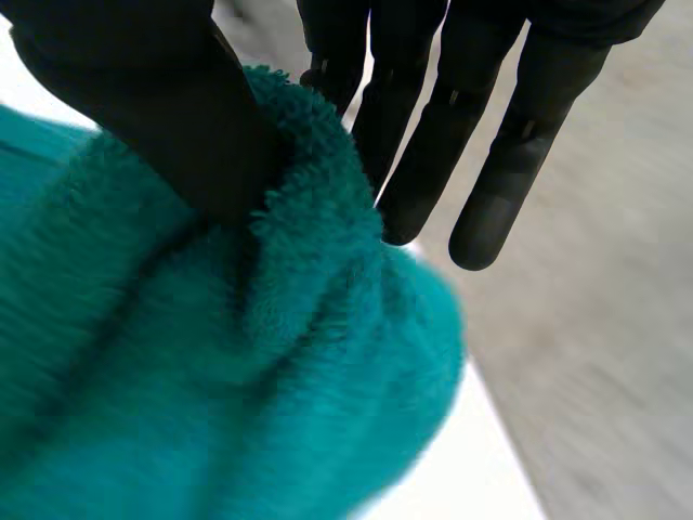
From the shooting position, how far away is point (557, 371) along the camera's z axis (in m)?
0.59

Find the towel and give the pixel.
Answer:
(218,412)

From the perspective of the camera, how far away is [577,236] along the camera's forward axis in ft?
2.02

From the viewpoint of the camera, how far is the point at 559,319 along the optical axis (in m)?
0.60

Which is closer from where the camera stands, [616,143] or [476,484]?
[476,484]

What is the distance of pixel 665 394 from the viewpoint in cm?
51.6

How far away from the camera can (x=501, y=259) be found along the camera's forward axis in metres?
0.67

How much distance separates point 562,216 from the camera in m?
0.63

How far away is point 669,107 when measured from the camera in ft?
1.94

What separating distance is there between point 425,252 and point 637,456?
1.311 feet

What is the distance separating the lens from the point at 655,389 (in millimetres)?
523

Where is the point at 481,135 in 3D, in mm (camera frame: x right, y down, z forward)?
(240, -209, 737)

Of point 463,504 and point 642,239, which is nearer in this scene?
point 463,504

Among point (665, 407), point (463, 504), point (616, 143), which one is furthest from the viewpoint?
point (616, 143)

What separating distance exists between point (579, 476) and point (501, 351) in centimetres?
18.0

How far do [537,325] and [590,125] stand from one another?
315 millimetres

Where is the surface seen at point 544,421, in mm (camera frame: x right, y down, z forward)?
(275, 226, 579)

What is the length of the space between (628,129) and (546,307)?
0.933 ft
